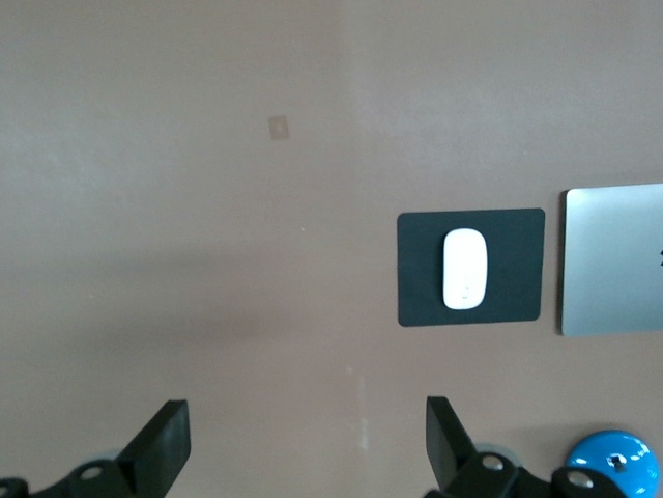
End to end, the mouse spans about 115 millimeters.
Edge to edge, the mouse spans 62 millimeters.
